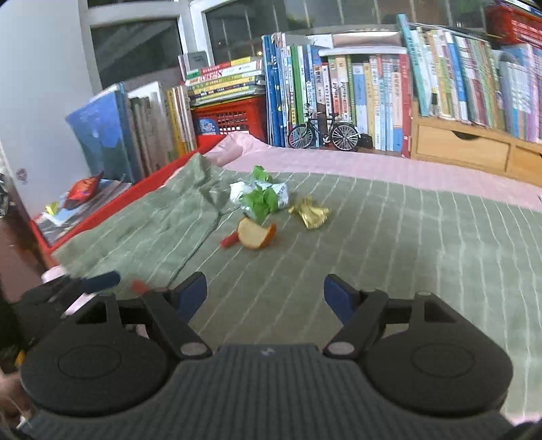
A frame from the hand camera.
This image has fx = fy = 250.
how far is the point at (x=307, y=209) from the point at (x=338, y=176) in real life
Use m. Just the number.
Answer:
0.150
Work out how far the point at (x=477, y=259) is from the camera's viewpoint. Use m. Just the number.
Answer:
0.220
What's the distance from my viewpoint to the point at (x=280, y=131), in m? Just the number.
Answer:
0.616
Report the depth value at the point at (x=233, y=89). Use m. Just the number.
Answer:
0.582
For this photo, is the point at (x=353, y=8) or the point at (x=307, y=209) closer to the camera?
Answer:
point at (x=307, y=209)
